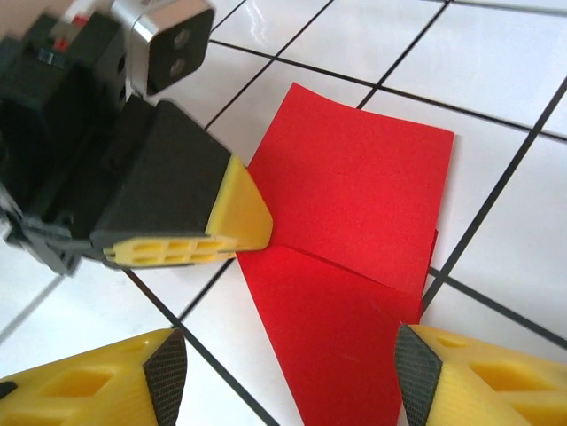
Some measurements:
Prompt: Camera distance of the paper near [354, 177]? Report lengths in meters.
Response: 0.206 meters

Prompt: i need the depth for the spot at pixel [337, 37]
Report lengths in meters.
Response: 0.284 meters

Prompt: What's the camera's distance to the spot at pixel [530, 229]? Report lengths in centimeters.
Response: 16.4 centimeters

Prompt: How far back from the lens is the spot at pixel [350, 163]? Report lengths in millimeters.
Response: 212 millimeters

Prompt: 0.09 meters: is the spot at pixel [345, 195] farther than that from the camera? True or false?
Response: true

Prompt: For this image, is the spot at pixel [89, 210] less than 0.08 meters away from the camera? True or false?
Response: false

